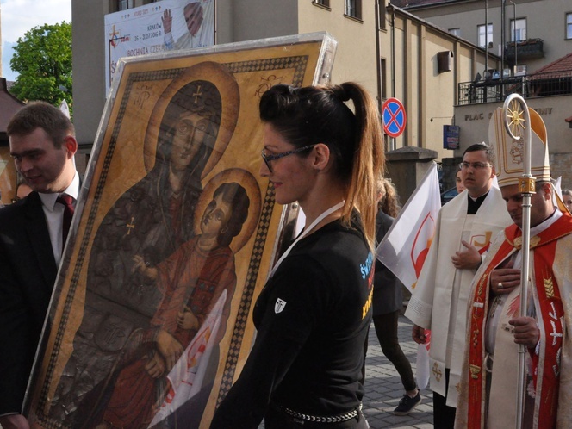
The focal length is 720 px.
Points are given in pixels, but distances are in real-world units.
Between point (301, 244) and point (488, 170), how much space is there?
315 centimetres

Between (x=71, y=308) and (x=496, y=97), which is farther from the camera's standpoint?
(x=496, y=97)

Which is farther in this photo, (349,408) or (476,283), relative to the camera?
(476,283)

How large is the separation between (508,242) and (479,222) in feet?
3.56

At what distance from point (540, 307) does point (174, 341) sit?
173cm

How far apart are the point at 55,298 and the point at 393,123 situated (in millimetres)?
10946

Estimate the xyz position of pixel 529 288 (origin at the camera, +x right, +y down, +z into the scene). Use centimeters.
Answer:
(111, 34, 332)

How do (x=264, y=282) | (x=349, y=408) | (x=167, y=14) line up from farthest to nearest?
(x=167, y=14) > (x=264, y=282) > (x=349, y=408)

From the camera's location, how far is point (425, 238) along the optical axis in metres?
5.54

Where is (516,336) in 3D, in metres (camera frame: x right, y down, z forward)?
(0.98, 0.52, 3.10)

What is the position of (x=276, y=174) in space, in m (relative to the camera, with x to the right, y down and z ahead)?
(-0.03, -0.11, 1.92)

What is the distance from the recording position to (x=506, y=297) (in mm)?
3487

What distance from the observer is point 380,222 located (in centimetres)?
609

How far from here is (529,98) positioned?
26.8 m

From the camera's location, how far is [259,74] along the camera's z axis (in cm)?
245

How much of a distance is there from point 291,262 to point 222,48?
1.12 meters

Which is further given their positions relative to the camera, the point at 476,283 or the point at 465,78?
the point at 465,78

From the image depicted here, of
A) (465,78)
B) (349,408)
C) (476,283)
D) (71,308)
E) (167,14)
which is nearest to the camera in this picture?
(349,408)

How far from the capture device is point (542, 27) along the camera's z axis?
43906mm

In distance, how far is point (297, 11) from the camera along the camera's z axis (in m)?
23.0

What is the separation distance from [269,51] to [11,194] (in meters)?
5.74

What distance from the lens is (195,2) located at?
24763 millimetres

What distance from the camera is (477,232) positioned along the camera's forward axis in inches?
184
